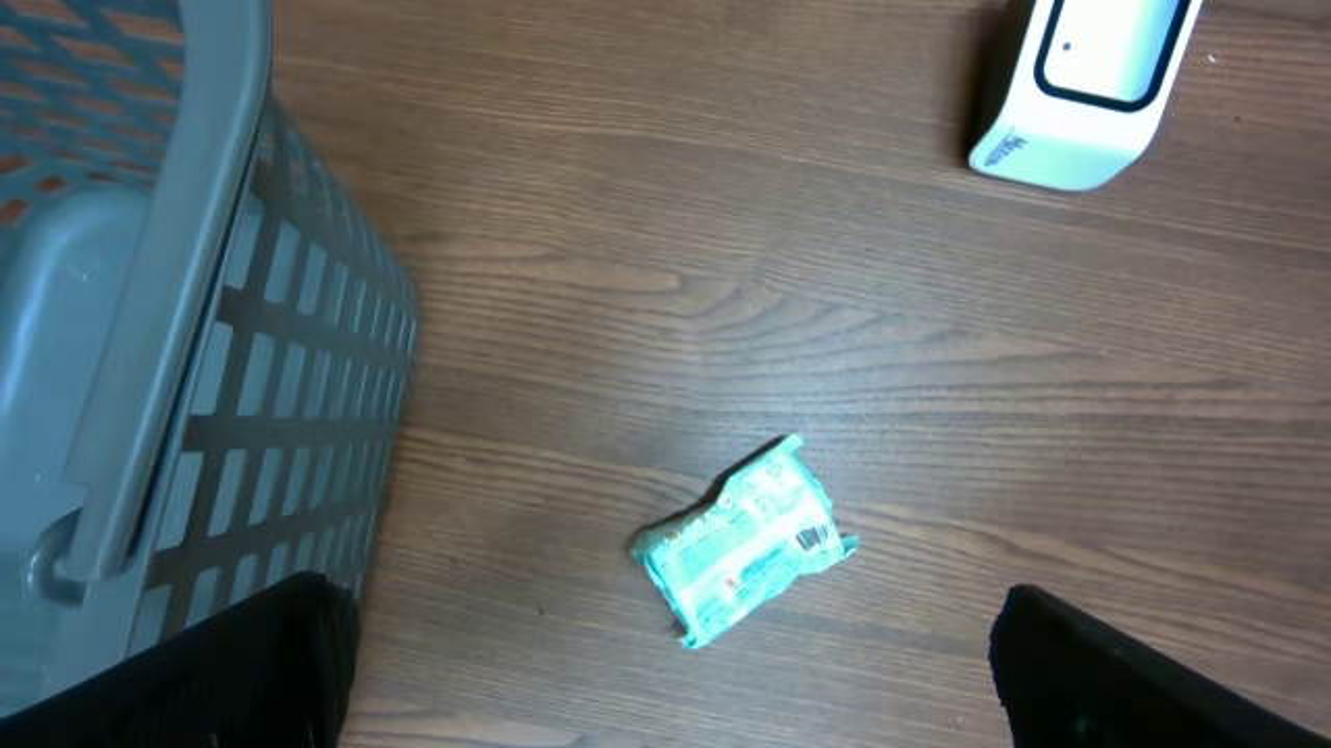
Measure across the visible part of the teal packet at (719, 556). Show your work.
Actual size ~ 10.9 cm
Opposite edges: (663, 592), (824, 492)
Size in the image = sqrt((824 - 663)**2 + (592 - 492)**2) = 190 px
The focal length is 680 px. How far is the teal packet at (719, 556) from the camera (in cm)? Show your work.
Distance = focal length * actual size / size in the image = 680 * 10.9 / 190 = 39.0 cm
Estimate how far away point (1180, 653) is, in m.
0.42
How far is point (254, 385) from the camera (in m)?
0.20
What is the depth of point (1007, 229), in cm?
43.9
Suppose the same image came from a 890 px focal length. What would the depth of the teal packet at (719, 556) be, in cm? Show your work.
Distance = focal length * actual size / size in the image = 890 * 10.9 / 190 = 51.1 cm
